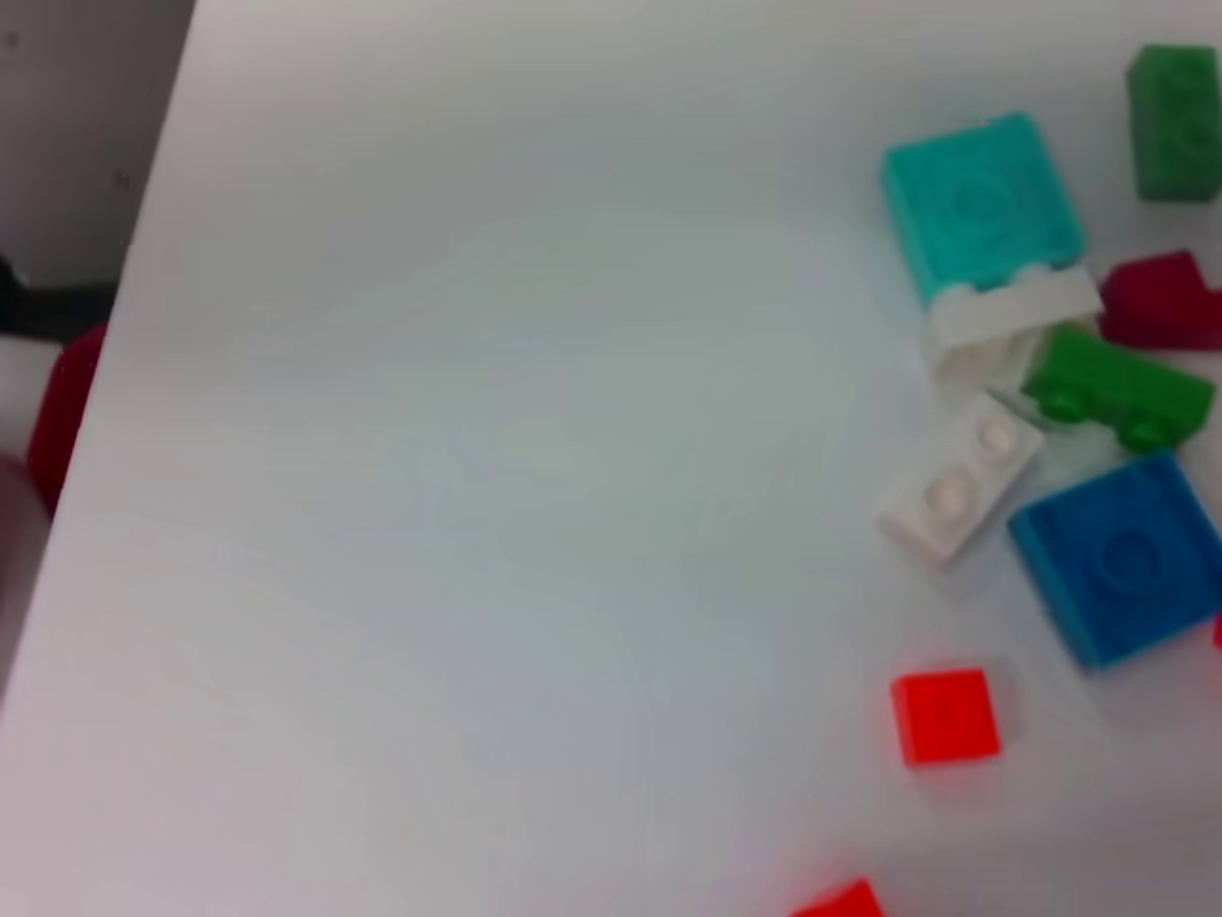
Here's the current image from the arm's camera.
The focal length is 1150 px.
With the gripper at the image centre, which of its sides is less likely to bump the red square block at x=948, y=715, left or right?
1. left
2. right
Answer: 1.
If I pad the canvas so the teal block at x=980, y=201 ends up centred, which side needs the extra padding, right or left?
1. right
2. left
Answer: 1.
